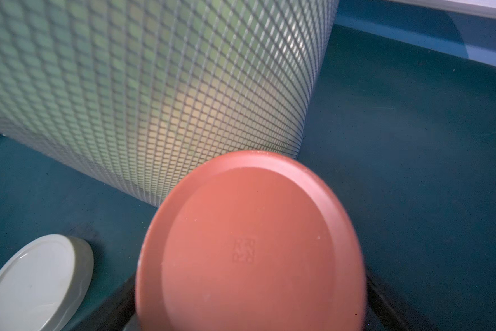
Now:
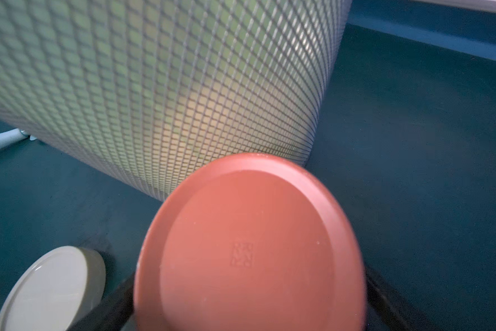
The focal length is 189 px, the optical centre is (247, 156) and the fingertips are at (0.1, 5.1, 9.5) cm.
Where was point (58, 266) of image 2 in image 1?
[44, 253]
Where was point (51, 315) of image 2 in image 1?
[38, 300]
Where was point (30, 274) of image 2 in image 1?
[15, 262]
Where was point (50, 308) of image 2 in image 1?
[35, 292]
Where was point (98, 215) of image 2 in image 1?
[83, 205]
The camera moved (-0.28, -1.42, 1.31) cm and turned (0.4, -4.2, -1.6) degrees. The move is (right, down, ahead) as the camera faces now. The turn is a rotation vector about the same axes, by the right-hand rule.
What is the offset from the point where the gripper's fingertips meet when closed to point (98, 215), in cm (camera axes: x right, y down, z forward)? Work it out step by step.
Match in image 1: (83, 205)
Lens distortion: small, but non-square pixels can throw off triangulation
Depth ~ 22.0 cm
Right of the camera ~ -17.3 cm
Down from the camera ~ 6.5 cm
From the fingertips = (right, down, depth) - fingertips = (-17.3, 6.5, 22.0) - (0.1, 5.1, 9.5) = (-17.4, 1.4, 12.5) cm
Between the fingers? no
